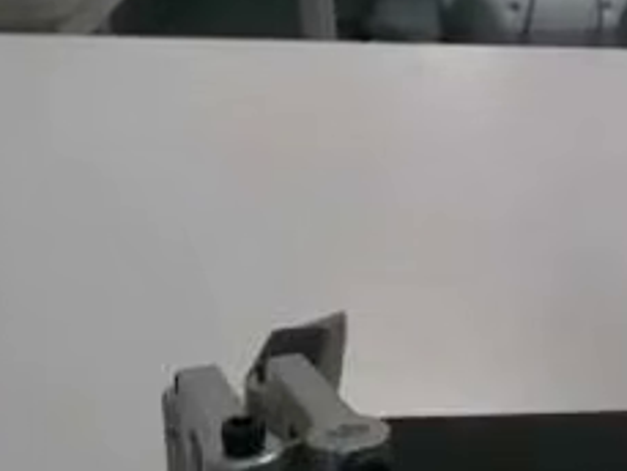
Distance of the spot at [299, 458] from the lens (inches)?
6.8
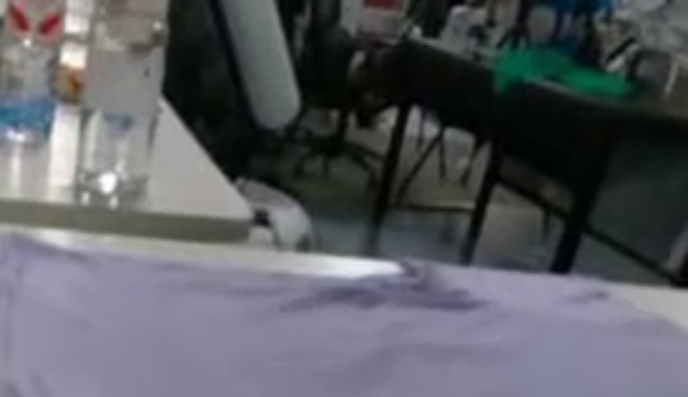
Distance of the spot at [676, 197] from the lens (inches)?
97.5
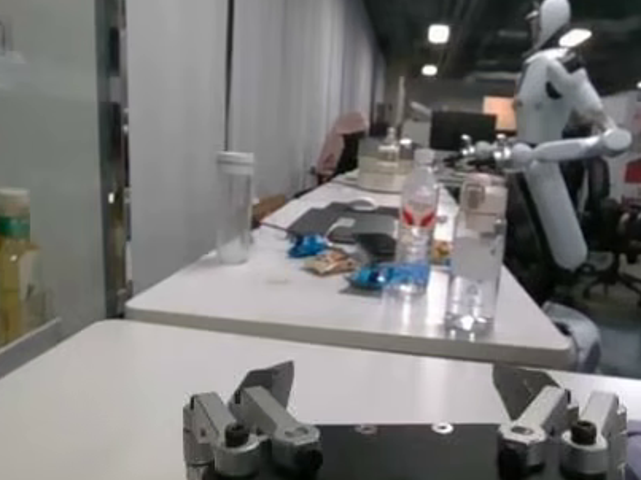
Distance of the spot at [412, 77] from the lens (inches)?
236.0
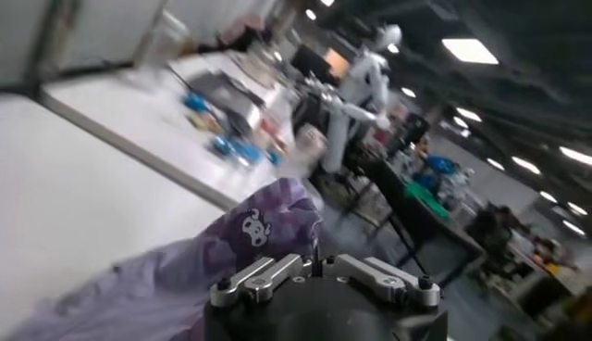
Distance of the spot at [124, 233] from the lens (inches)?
15.7
